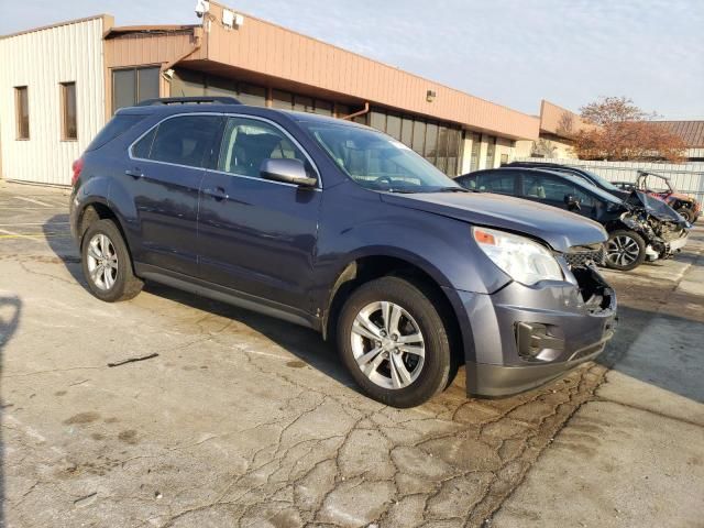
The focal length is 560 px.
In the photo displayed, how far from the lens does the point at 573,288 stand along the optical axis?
3.17 metres

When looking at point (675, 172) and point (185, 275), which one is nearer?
point (185, 275)

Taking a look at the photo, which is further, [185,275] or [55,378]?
[185,275]

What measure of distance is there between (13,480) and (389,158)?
3154 mm

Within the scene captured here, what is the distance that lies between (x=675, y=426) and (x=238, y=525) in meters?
2.71

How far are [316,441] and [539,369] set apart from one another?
4.23ft

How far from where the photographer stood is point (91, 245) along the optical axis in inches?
208

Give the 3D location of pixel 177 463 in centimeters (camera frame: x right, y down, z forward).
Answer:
(-84, 97, 269)

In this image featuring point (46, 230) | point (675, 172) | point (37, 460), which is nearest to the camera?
point (37, 460)

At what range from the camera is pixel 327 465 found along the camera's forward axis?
108 inches

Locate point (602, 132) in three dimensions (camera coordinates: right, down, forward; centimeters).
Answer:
(1668, -876, 3703)

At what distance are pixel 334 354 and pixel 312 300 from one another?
2.56 ft

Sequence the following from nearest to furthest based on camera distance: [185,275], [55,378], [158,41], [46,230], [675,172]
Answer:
[55,378], [185,275], [46,230], [158,41], [675,172]

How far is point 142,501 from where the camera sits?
2.39 metres

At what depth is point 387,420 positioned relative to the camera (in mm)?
3256

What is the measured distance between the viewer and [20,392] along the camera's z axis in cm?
331

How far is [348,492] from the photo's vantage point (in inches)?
100

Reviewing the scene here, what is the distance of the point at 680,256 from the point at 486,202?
32.4ft

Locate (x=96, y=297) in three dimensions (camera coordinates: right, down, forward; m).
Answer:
(-2.45, 0.32, 5.32)

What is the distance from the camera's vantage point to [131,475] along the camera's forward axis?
2568 millimetres

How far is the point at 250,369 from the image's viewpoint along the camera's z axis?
12.8 ft

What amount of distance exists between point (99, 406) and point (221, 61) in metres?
11.6
